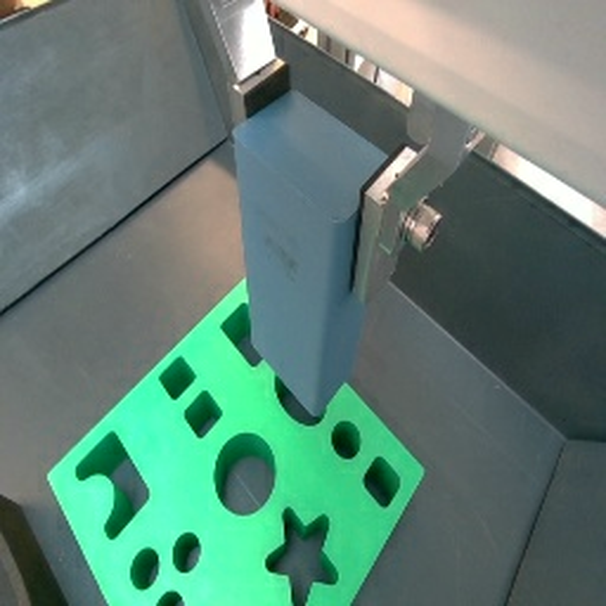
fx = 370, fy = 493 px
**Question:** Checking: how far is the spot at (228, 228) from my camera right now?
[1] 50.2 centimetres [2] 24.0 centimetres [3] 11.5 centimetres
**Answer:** 1

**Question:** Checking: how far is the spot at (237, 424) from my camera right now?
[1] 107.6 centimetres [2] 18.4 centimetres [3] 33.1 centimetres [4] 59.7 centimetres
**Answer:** 3

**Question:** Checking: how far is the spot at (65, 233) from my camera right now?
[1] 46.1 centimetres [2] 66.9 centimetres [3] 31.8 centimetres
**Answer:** 1

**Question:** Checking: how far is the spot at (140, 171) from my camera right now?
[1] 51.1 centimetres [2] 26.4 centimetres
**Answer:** 1

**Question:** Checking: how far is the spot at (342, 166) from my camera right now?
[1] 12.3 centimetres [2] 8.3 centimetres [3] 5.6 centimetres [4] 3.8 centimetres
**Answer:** 1

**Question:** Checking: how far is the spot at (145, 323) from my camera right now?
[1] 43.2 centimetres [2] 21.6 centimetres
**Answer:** 1

